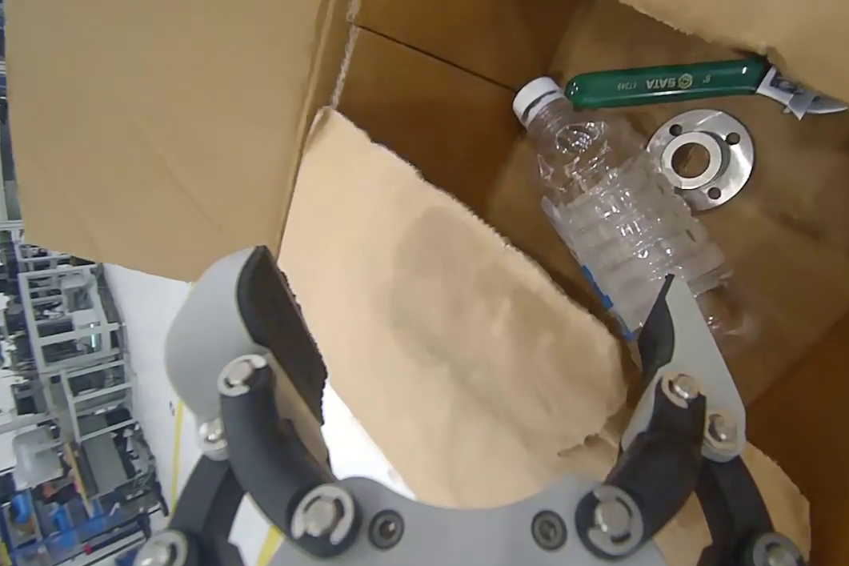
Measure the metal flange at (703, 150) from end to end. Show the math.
True size: about 5.6 cm
Opposite edges: (676, 115), (737, 193)
Size in the image = sqrt((737 - 676)^2 + (193 - 115)^2) = 99 px
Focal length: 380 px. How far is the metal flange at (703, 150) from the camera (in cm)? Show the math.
Depth = focal length * true size / size in the image = 380 * 5.6 / 99 = 21.5 cm
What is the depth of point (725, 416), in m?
0.081
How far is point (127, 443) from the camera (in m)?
3.983
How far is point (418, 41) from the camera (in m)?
0.197
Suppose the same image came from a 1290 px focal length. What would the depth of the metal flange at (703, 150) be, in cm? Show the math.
Depth = focal length * true size / size in the image = 1290 * 5.6 / 99 = 73.0 cm
